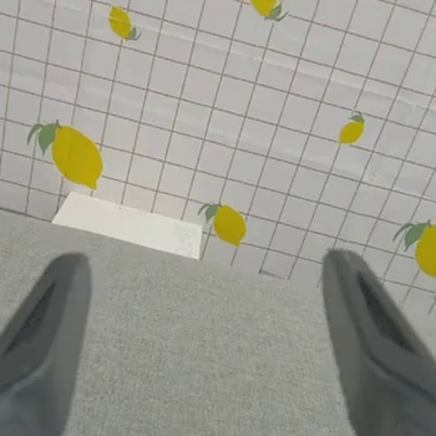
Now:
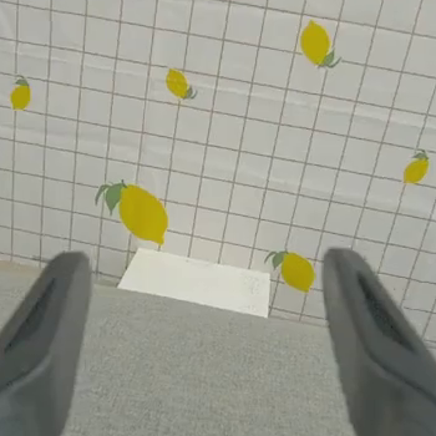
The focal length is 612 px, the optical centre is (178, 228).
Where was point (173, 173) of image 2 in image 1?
[111, 117]
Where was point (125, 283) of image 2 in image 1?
[54, 226]
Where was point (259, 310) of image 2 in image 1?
[190, 261]
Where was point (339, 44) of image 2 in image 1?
out of view
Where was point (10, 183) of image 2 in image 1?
out of view
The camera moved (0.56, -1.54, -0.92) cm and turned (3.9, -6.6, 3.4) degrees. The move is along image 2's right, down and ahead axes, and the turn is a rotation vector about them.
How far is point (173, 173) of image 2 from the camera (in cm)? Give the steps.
In image 1: (111, 117)
Lens distortion: small
With the camera's turn undone = (111, 117) rotated by (-3.9, 6.6, -3.4) degrees = (177, 162)
Parallax in y = 162 - 173 = -11 px
Pixels from centre = 162 - 228 = -66 px
Depth = (focal length × move down - pixels from centre × move ahead) / parallax = (612 × (-1.54) - (-66) × (-0.92)) / (-11) = (-942.48 - 60.72) / (-11) = -1003.2 / (-11) = 91.2 cm
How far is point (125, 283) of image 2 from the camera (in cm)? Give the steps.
In image 1: (54, 226)
Lens distortion: small
With the camera's turn undone = (54, 226) rotated by (-3.9, 6.6, -3.4) degrees = (127, 273)
Parallax in y = 273 - 283 = -10 px
Pixels from centre = 273 - 228 = 45 px
Depth = (focal length × move down - pixels from centre × move ahead) / parallax = (612 × (-1.54) - 45 × (-0.92)) / (-10) = (-942.48 - (-41.4)) / (-10) = -901.08 / (-10) = 90.1 cm
